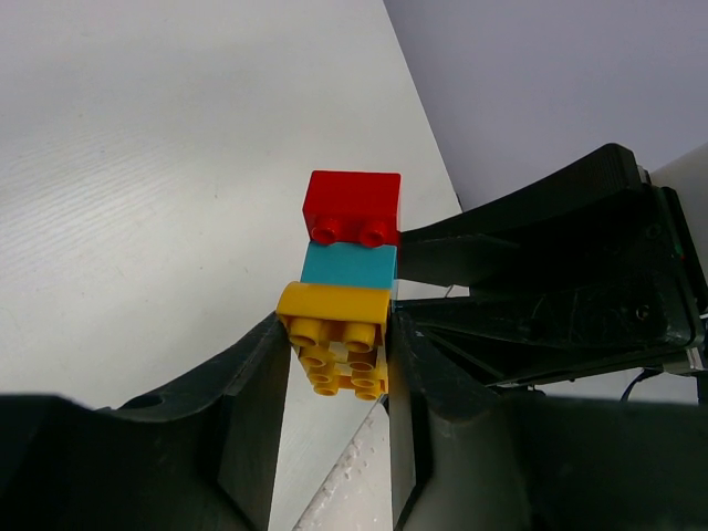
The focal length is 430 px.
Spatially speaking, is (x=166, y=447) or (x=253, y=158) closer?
(x=166, y=447)

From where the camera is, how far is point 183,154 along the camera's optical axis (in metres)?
0.344

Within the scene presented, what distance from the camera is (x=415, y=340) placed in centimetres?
11.4

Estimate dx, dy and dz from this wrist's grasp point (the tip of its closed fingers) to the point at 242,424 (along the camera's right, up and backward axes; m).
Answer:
(-0.016, -0.013, 0.064)

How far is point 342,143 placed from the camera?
0.491 m

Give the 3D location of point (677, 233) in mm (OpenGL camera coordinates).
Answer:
(114, 13, -149)

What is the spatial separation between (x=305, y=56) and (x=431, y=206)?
0.892ft

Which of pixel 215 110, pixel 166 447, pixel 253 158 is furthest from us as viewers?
pixel 253 158

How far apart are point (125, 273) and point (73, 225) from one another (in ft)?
0.149

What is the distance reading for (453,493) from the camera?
0.188 feet

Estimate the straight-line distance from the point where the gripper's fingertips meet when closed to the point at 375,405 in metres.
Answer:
0.375

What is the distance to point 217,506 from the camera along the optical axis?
0.243 feet

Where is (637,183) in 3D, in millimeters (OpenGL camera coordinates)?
(102, 32, -151)

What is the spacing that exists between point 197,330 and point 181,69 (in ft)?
0.696

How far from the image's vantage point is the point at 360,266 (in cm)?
14.4

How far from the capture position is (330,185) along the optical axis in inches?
5.81

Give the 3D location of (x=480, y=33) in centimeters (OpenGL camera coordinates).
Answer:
(17.8, 32.4, -58.2)

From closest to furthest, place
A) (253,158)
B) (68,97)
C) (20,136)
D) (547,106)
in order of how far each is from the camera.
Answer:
1. (20,136)
2. (68,97)
3. (253,158)
4. (547,106)

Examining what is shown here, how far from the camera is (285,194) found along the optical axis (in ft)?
1.385

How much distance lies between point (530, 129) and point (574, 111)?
0.061 metres

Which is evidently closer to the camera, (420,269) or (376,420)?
(420,269)

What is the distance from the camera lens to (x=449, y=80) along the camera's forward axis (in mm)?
638

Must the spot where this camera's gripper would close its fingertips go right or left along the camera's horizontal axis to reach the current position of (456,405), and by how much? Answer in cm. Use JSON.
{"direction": "right", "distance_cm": 2.3}

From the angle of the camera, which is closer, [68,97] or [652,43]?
[68,97]

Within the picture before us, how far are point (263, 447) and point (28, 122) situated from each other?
27.8 centimetres

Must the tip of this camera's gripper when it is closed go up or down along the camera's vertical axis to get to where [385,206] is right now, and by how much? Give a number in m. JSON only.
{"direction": "up", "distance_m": 0.038}

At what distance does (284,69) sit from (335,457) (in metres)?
0.399
